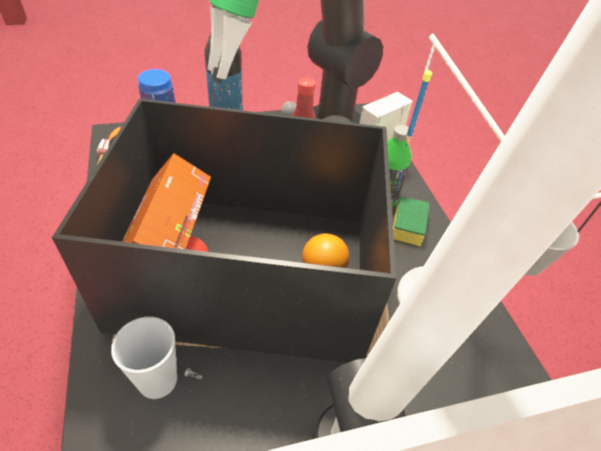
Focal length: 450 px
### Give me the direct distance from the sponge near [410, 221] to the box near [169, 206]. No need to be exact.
about 442 mm

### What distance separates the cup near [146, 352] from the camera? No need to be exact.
about 623 mm

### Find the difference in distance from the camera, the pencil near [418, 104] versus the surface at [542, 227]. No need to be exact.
about 371 mm

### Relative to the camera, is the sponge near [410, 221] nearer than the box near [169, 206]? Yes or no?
no

